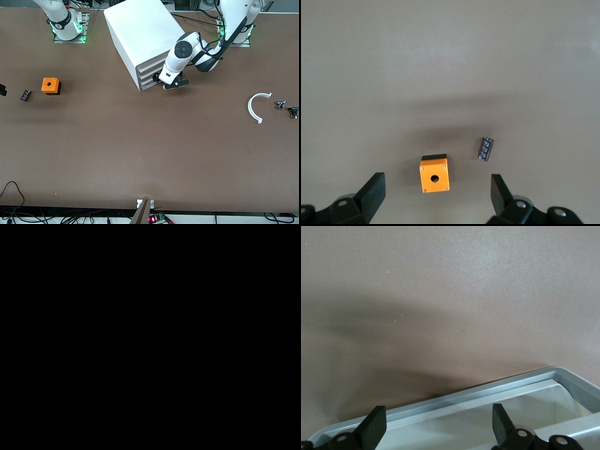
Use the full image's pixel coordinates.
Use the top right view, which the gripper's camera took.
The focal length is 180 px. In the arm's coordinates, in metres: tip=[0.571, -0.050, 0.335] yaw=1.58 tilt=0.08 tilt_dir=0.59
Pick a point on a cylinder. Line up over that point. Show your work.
Cylinder: pixel (486, 148)
Where the gripper would land: (441, 112)
Error right in the picture ≈ 0.124 m
Error up in the picture ≈ -0.102 m
Picture right, in the arm's axes = (cos(yaw), sin(yaw)) = (cos(1.58), sin(1.58)) = (-0.009, 1.000)
Picture up, in the arm's axes = (-sin(yaw), cos(yaw)) = (-1.000, -0.009)
Move = error right × picture right + error up × picture up = 0.124 × (-0.009, 1.000) + (-0.102) × (-1.000, -0.009) = (0.101, 0.125) m
Goal = tip + move = (0.571, -0.050) + (0.101, 0.125) = (0.672, 0.075) m
Distance to move = √(0.101² + 0.125²) = 0.161 m
Lined up to begin with (within 0.02 m)? 0.161 ≥ 0.02, so no
